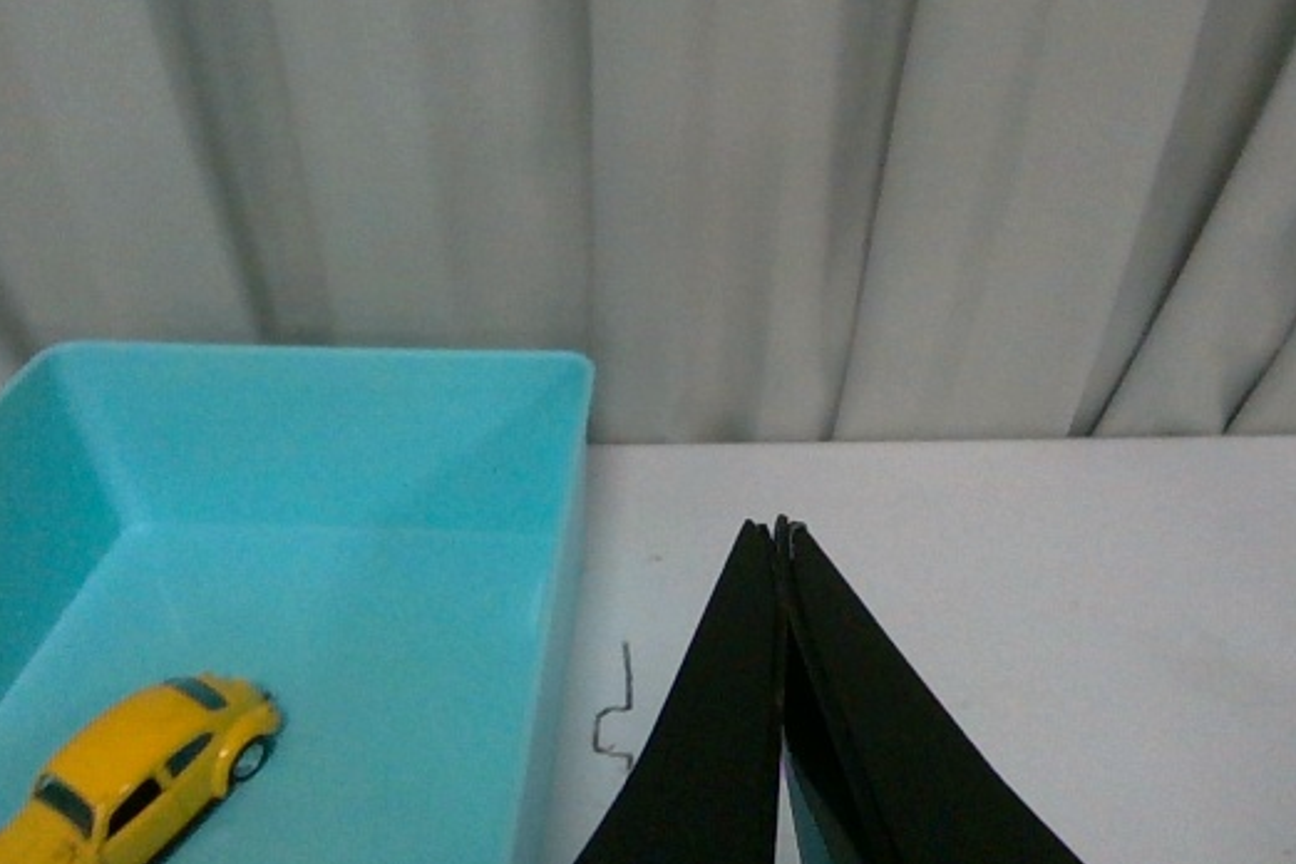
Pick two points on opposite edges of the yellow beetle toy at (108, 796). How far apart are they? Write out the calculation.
Physical span ≈ 4.9 cm
Edges: (60, 748), (163, 853)
Apparent span = √((163 - 60)² + (853 - 748)²) = 147 px
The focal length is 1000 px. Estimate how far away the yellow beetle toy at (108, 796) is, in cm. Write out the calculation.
Depth = focal length · physical span / apparent span = 1000 · 4.9 / 147 = 33.3 cm
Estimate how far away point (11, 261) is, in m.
0.465
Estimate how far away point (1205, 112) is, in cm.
43.8
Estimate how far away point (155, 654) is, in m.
0.413
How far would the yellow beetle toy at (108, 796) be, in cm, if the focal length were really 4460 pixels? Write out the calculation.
Depth = focal length · physical span / apparent span = 4460 · 4.9 / 147 = 148.7 cm
